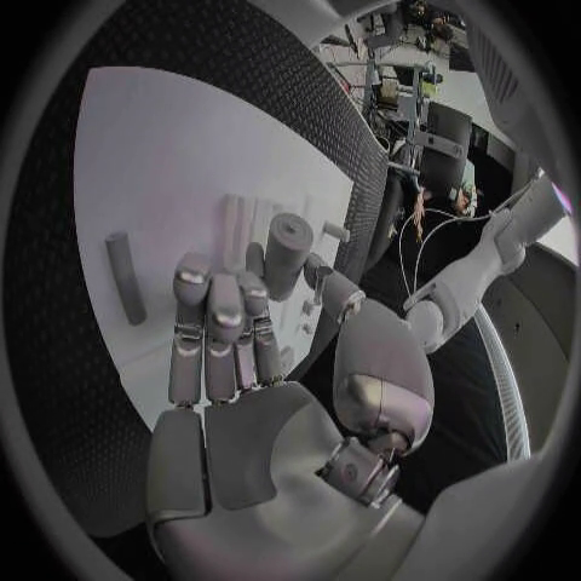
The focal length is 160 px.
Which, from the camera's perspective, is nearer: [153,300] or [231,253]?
[153,300]

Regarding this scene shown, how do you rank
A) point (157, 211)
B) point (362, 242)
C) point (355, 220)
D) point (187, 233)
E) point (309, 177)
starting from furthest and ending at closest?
1. point (362, 242)
2. point (355, 220)
3. point (309, 177)
4. point (187, 233)
5. point (157, 211)

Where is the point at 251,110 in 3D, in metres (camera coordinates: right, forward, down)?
(-0.031, 0.107, -0.125)

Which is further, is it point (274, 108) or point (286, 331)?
point (286, 331)

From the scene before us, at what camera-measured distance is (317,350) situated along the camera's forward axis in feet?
1.83

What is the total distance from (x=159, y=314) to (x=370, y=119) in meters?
1.55

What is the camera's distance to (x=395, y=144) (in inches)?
44.00

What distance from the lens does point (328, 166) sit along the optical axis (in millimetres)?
224

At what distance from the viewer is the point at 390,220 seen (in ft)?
4.01

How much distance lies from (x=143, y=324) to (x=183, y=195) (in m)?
0.09

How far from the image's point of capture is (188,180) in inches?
3.77

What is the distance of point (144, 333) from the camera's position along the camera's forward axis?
104 mm

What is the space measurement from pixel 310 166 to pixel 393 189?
4.333 feet

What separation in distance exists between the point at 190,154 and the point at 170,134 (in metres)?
0.02

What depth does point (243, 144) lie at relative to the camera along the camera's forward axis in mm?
117

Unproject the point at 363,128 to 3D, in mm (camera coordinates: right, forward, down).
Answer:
(175, 277, -293)

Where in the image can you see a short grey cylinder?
[288, 251]

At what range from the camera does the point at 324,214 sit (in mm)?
259
